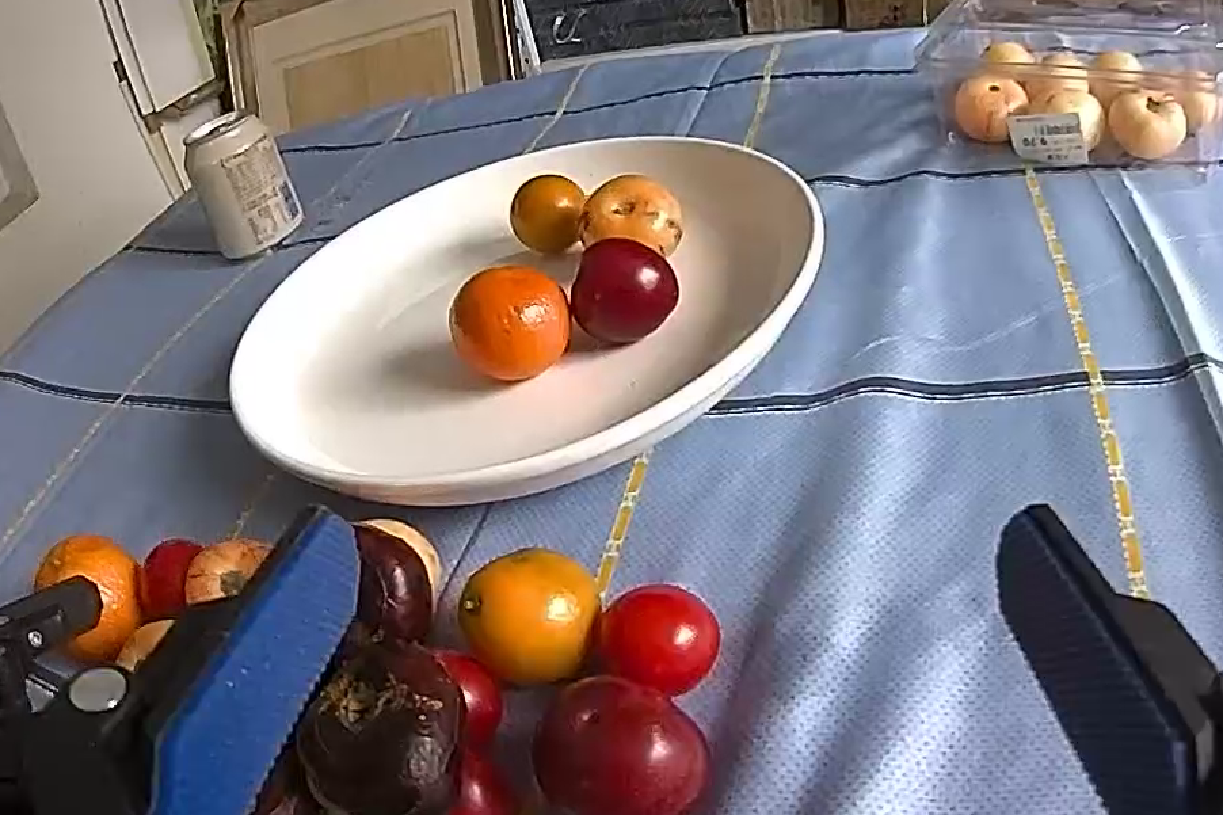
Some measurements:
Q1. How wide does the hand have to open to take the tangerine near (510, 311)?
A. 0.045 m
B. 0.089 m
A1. A

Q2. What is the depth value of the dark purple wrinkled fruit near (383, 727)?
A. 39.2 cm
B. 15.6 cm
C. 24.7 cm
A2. B

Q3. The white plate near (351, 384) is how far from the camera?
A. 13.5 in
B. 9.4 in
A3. A

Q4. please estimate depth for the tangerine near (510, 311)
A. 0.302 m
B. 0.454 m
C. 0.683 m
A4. A

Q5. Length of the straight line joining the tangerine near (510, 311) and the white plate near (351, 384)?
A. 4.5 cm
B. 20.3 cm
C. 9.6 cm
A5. C

